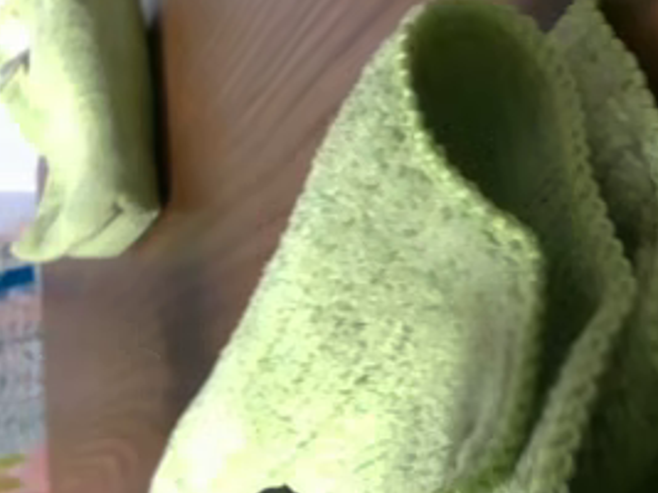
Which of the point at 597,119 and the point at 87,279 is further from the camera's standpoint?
the point at 87,279

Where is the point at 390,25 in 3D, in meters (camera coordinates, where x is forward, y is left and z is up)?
(0.166, -0.013, 0.046)

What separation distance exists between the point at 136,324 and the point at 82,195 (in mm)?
77

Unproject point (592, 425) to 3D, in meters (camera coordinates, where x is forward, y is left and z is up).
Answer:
(0.075, -0.026, -0.018)

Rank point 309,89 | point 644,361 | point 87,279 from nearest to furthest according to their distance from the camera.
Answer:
1. point 644,361
2. point 309,89
3. point 87,279

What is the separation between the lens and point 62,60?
0.37 metres

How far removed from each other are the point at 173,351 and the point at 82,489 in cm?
32.3

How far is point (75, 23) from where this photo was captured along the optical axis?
1.197ft

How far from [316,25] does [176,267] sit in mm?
166

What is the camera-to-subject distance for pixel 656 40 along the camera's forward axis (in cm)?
9.7

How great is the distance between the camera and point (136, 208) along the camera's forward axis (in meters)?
0.36

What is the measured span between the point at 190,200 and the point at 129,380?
16.1 cm

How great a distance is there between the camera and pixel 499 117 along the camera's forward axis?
0.343 ft

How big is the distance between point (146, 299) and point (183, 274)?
0.07m

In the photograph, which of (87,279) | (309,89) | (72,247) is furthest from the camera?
(87,279)

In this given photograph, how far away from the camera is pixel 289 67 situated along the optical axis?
22.2 centimetres

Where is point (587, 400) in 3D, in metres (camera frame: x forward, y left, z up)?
(0.076, -0.025, -0.015)

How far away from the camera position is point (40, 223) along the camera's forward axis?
458mm

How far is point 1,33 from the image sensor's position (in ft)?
1.42

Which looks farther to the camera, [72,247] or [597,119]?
[72,247]

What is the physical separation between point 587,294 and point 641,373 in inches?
0.45

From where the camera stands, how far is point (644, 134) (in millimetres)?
92
